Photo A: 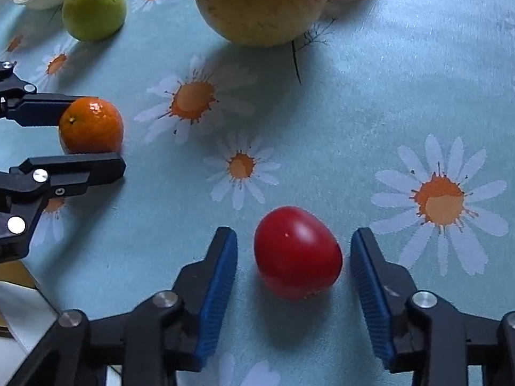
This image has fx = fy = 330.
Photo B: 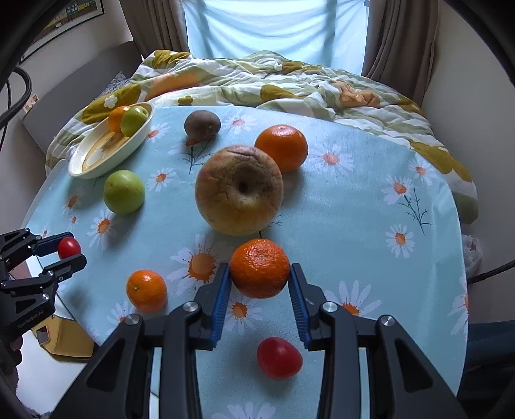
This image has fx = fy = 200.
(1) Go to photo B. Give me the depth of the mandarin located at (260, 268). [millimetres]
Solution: 102
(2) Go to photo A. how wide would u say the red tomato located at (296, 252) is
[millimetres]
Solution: 28
